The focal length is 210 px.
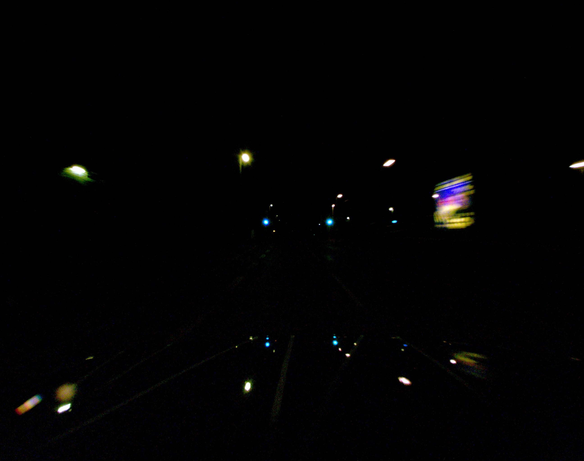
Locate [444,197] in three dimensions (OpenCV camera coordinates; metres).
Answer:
(4.82, -1.13, 6.51)

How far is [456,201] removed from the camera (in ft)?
20.0

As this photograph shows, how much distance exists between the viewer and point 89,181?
17056 mm

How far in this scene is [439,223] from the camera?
6.84m

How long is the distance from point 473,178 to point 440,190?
1191mm

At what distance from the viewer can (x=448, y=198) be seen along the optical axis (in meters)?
6.44

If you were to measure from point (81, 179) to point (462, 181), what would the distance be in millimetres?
24391

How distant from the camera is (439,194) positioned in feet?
22.4

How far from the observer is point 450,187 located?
6317 mm

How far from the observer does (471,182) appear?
219 inches

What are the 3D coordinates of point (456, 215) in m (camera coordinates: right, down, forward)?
(4.86, -0.52, 6.11)

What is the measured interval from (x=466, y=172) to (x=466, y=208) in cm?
99

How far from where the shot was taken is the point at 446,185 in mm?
6476

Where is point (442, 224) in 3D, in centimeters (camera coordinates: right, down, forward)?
(487, -27, 667)
